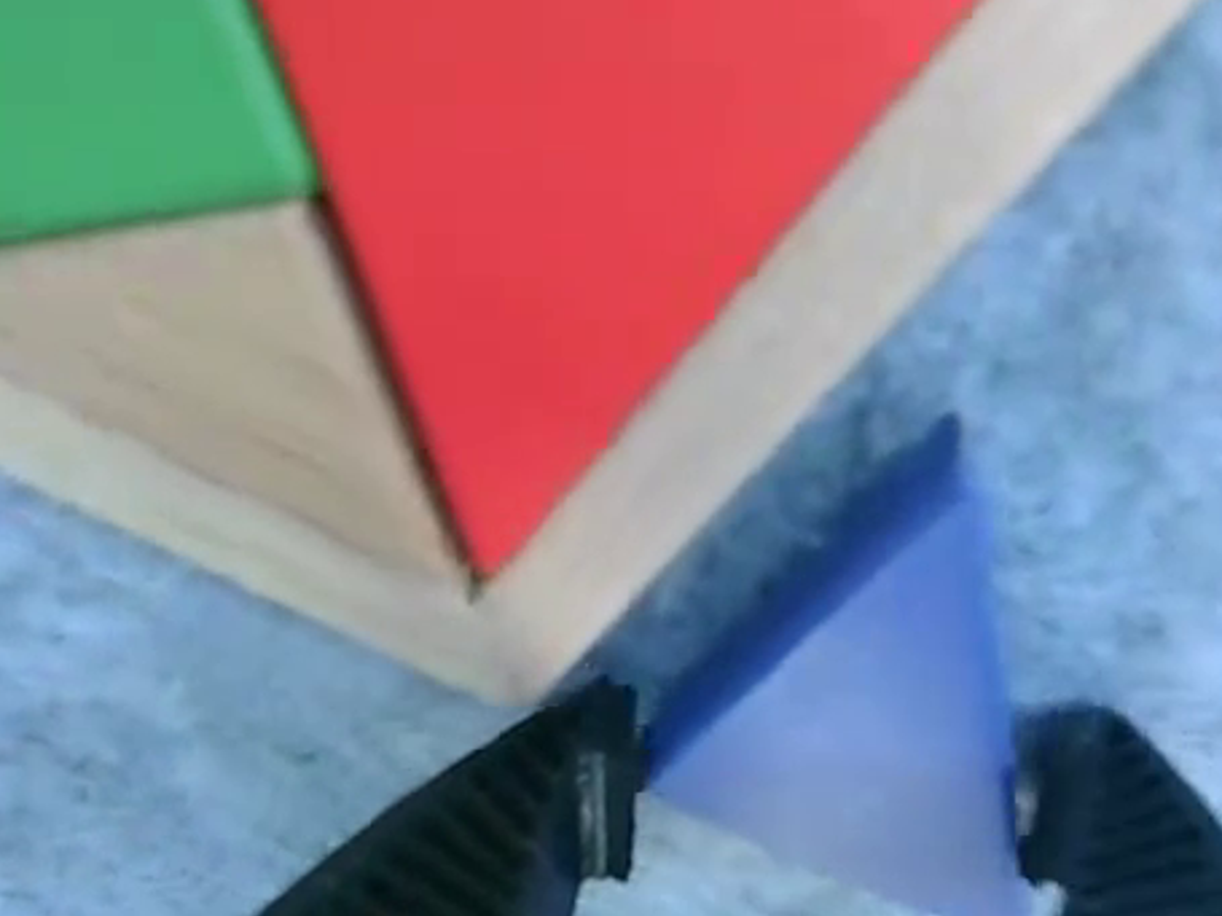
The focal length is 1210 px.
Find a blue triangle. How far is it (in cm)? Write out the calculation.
Location: (847, 710)
Endpoints: (658, 707), (1006, 678)
Size in the image = √((1006 - 658)² + (707 - 678)²) = 349 px
True size ≈ 3.1 cm
Distance = focal length × true size / size in the image = 1210 × 3.1 / 349 = 10.7 cm
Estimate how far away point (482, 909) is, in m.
0.09
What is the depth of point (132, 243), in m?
0.07
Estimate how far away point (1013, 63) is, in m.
0.06
